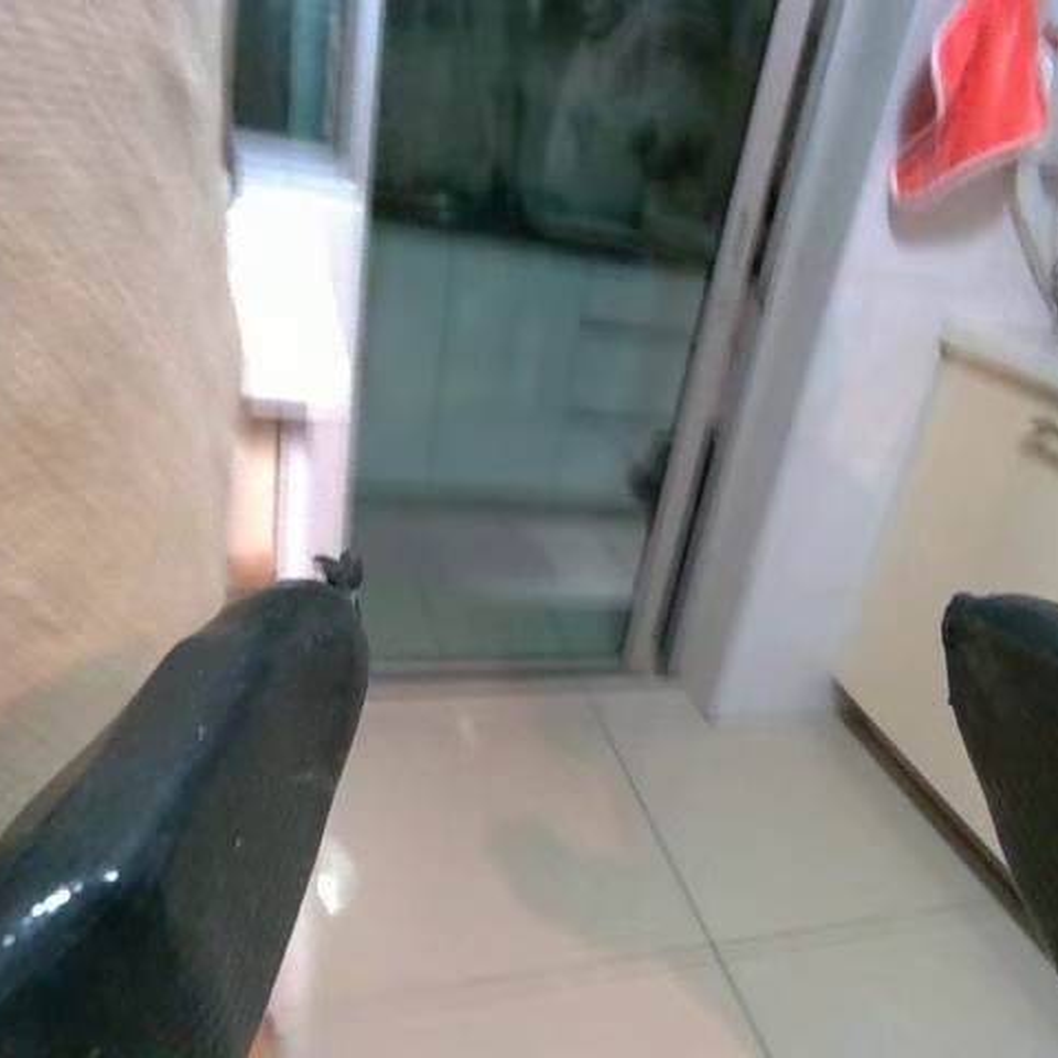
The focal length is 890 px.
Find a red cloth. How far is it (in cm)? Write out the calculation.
Location: (984, 93)
Endpoints: (924, 86), (1045, 126)
Size in the image = √((1045 - 924)² + (126 - 86)²) = 127 px
Actual size ≈ 15.9 cm
Distance = focal length · actual size / size in the image = 890 · 15.9 / 127 = 111.4 cm
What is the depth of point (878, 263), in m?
1.208
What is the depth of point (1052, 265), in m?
1.265
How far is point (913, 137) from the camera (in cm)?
112.9
